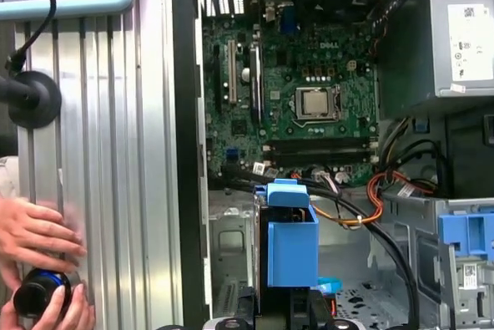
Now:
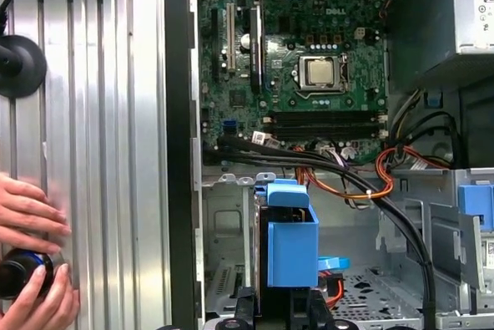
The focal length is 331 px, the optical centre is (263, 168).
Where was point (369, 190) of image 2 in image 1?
[360, 216]
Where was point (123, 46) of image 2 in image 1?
[132, 78]
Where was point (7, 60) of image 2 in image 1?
[26, 96]
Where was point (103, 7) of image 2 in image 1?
[112, 43]
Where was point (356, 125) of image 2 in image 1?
[349, 151]
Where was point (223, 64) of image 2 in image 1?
[225, 96]
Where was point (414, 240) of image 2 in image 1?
[400, 262]
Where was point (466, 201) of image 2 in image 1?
[444, 230]
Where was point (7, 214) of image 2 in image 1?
[30, 237]
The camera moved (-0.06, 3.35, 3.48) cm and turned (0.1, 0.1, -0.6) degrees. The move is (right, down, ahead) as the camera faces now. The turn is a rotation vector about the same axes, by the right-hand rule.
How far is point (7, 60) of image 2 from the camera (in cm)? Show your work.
Same point in image 1: (26, 96)
Lens distortion: small
Without the rotation = (26, 96) rotated by (-0.1, -0.1, 0.6) degrees = (26, 94)
Disparity in y = 94 - 60 = 34 px
Pixels from centre = 94 - 168 = -74 px
Depth = (focal length · move down - pixels from centre · move ahead) / disparity = (331 · 3.35 - (-74) · 3.48) / 34 = (1108.85 - (-257.52)) / 34 = 1366.37 / 34 = 40.2 cm
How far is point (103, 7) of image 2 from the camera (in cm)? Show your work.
Same point in image 1: (112, 43)
Lens distortion: small
Without the rotation = (112, 43) rotated by (-0.1, -0.1, 0.6) degrees = (113, 42)
Disparity in y = 42 - 7 = 35 px
Pixels from centre = 42 - 168 = -126 px
Depth = (focal length · move down - pixels from centre · move ahead) / disparity = (331 · 3.35 - (-126) · 3.48) / 35 = (1108.85 - (-438.48)) / 35 = 1547.33 / 35 = 44.2 cm
